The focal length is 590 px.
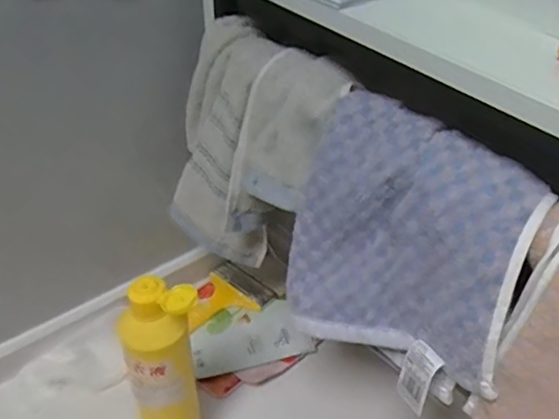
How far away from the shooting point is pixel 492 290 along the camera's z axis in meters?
0.343

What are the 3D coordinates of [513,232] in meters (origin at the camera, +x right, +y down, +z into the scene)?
(0.134, 0.013, 0.335)

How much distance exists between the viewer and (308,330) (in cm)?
44.8

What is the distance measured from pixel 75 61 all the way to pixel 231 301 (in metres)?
0.327

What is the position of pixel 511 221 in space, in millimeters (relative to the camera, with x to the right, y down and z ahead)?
(133, 7, 337)

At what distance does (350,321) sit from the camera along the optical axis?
0.440 m

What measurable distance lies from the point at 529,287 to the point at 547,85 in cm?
11.4

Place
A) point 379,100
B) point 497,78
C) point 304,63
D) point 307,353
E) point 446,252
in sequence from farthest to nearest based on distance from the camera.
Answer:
point 307,353 → point 304,63 → point 379,100 → point 446,252 → point 497,78

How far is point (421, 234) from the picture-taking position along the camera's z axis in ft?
1.254

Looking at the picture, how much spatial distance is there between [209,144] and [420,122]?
0.221 metres

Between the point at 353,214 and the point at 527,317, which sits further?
the point at 353,214

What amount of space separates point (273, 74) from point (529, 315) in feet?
0.844

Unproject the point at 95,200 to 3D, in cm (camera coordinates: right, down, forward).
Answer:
(-22.9, -1.1, 72.9)

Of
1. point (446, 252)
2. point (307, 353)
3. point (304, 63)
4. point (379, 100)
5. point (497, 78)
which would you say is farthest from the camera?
point (307, 353)

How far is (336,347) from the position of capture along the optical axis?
2.182ft

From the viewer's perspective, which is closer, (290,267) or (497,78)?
(497,78)

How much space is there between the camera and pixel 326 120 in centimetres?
42.9

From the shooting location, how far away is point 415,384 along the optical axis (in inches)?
15.99

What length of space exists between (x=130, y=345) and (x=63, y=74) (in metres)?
0.267

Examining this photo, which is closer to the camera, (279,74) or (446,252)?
(446,252)

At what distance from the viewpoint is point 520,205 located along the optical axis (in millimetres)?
338

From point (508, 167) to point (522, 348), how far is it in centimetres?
10.9

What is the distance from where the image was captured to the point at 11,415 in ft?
1.967
